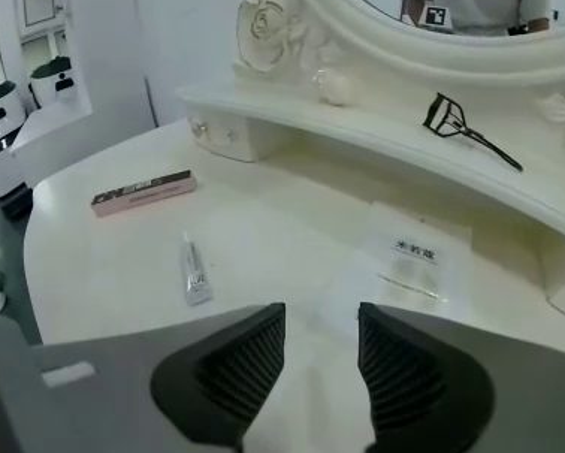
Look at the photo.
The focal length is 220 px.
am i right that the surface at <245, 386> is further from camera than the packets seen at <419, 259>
nope
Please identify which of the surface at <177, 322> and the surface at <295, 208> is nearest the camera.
the surface at <177, 322>
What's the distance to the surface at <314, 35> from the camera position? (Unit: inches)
9.4 inches
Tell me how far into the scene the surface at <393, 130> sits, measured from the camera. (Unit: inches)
6.9 inches
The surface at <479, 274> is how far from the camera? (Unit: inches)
6.3 inches
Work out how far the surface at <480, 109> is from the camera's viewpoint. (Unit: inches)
6.2 inches
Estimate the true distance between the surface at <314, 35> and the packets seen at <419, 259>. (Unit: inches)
12.2 inches
